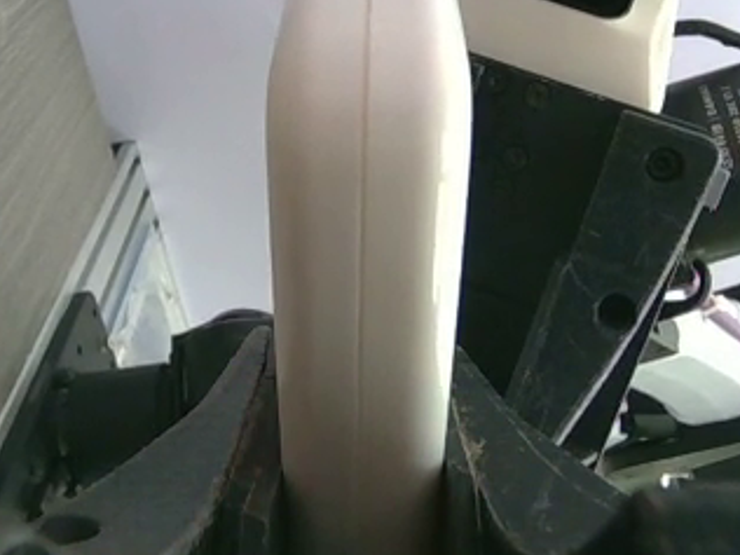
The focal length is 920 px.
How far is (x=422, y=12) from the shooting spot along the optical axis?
3.15 inches

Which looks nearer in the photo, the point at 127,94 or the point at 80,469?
the point at 80,469

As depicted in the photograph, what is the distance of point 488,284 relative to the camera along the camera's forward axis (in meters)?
0.206

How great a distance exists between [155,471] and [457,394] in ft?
0.136

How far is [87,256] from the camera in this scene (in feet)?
1.964

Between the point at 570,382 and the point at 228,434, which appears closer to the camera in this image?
the point at 228,434

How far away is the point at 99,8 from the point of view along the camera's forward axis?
2.198 ft

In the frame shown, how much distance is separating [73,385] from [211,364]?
0.282ft

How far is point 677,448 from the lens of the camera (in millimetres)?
527

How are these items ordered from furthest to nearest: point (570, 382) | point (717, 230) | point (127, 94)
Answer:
point (127, 94) > point (717, 230) > point (570, 382)

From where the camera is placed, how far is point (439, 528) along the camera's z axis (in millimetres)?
101

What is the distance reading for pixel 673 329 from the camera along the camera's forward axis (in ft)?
1.304

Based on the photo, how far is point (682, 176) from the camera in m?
0.188

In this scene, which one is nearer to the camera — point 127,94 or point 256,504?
point 256,504

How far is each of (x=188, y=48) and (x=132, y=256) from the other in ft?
0.537

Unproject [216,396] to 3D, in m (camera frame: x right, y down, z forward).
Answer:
(-0.020, 0.015, 0.120)

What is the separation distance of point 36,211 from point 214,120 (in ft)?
0.754

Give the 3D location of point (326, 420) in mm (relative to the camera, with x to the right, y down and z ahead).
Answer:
(-4, 14, 89)

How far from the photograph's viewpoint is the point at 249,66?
2.320 ft

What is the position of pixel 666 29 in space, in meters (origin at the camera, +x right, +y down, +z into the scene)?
(0.070, -0.058, 0.212)

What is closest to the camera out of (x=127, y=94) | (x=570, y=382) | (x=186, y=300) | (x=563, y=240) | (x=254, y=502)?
(x=254, y=502)

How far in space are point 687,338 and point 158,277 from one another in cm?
46.7

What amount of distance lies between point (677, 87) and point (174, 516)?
0.783ft
